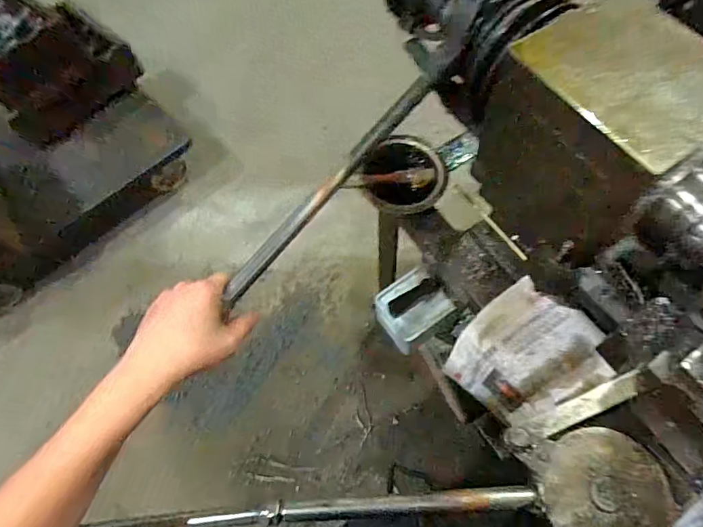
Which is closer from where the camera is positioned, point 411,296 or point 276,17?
point 411,296

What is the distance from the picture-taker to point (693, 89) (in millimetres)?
352

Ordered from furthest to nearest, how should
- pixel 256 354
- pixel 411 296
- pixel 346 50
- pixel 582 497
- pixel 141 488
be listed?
pixel 346 50 > pixel 256 354 > pixel 141 488 > pixel 411 296 > pixel 582 497

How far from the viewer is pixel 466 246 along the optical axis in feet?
2.073

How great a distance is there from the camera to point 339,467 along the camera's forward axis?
118.2cm

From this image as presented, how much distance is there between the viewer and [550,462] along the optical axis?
35.4cm

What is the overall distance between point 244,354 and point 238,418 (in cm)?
17.9

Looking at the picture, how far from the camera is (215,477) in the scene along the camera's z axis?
1163mm

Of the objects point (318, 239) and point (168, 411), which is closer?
point (168, 411)

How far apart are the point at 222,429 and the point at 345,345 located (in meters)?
0.416

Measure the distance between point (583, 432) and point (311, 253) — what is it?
1.142 metres

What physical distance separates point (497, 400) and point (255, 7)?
4.203ft

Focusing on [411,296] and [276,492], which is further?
[276,492]

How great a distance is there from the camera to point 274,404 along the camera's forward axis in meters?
1.260

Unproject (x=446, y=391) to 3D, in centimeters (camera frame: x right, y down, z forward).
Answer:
(22.0, 29.5, 99.6)

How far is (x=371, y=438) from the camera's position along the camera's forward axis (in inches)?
47.00

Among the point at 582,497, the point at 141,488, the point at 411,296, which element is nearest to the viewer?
the point at 582,497

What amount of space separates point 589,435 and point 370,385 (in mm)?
914

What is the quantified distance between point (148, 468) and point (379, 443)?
0.576m

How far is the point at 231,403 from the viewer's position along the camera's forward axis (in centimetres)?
123.7

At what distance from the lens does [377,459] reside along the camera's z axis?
1.184m

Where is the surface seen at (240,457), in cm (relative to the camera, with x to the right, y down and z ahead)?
(-29.4, 51.8, 119.4)

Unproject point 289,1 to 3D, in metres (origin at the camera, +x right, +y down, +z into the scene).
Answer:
(-0.187, -0.799, 1.351)
